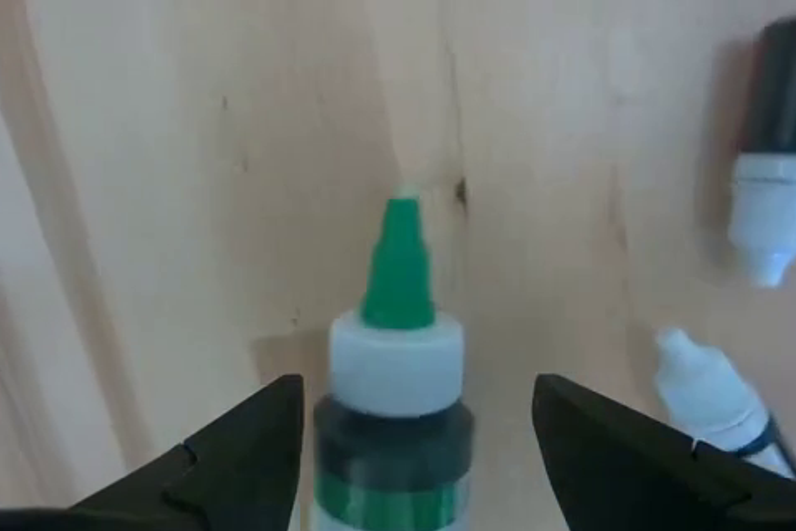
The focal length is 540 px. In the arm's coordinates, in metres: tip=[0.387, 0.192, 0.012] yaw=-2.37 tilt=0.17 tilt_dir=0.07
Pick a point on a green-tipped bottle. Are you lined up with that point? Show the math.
Green-tipped bottle: pixel (393, 420)
Where the gripper would land: (420, 393)
Error right in the image ≈ -0.005 m
Error up in the image ≈ -0.002 m
Image right, in the arm's axes = (cos(yaw), sin(yaw)) = (cos(-2.37), sin(-2.37)) = (-0.717, -0.697)
Image up, in the arm's axes = (-sin(yaw), cos(yaw)) = (0.697, -0.717)
Move = error right × image right + error up × image up = -0.005 × (-0.717, -0.697) + (-0.002) × (0.697, -0.717) = (0.002, 0.005) m
Target = tip + move = (0.387, 0.192) + (0.002, 0.005) = (0.389, 0.197) m
Length of the move = √(0.002² + 0.005²) = 0.005 m
Lined up (within 0.02 m)? 0.005 < 0.02, so yes
